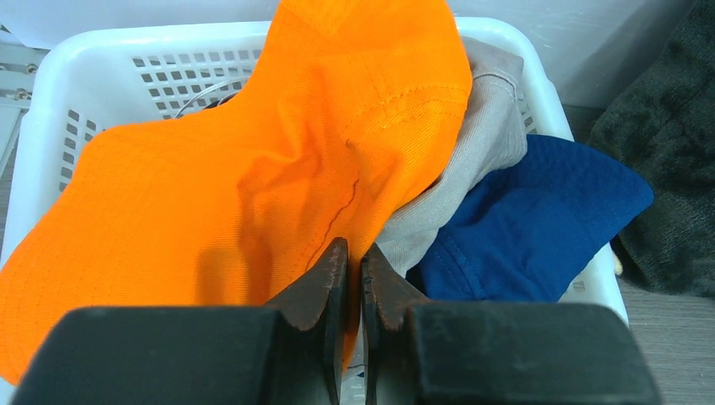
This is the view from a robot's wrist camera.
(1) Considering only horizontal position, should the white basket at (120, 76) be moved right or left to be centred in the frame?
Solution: Right
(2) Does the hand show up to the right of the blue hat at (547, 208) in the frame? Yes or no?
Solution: No
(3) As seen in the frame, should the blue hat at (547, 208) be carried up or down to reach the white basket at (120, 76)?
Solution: Up
